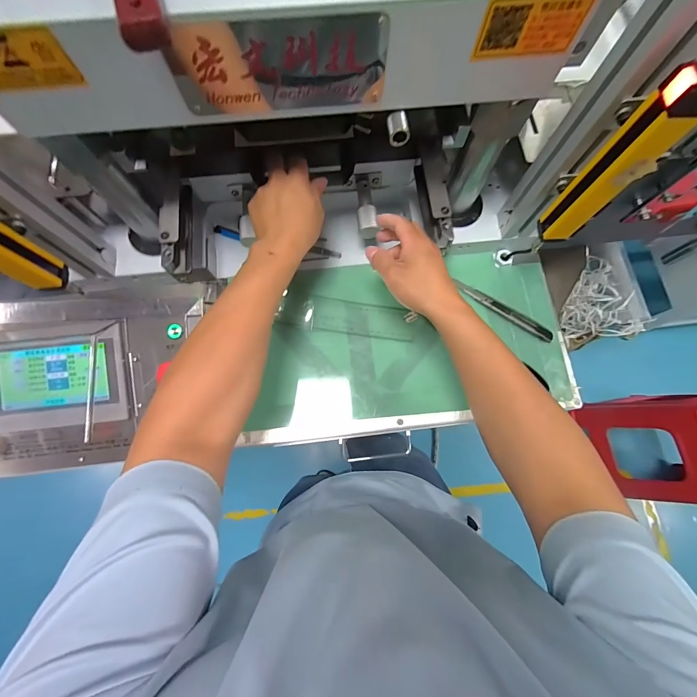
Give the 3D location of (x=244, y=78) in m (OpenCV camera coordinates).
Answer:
(-0.085, -0.219, 0.272)

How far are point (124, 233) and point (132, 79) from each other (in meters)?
0.279

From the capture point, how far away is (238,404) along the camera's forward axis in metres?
0.316

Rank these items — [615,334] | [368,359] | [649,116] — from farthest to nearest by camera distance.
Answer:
[615,334] → [368,359] → [649,116]

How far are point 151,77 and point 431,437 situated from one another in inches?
54.13

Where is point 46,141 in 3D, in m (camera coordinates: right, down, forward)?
(-0.276, -0.189, 0.306)

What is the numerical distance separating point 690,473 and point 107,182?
1.571 meters

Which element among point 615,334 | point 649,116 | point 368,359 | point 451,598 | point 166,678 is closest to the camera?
point 166,678

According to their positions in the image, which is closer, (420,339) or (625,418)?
(420,339)

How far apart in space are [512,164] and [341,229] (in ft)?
0.940

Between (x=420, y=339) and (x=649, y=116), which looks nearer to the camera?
(x=649, y=116)

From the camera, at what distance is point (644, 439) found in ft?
4.838

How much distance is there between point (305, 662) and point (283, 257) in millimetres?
327

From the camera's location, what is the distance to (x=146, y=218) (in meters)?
0.445

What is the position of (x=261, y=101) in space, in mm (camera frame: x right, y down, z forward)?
(-76, -215, 292)

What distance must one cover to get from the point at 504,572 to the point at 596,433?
1.334 m

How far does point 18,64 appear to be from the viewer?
0.243m

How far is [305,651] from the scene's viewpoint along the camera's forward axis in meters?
0.183

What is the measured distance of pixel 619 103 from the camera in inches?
11.51

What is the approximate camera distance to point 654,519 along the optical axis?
134.5 centimetres

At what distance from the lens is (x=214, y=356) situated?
0.990 feet

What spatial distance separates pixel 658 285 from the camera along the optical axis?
1.339 metres

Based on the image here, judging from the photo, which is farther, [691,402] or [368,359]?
[691,402]
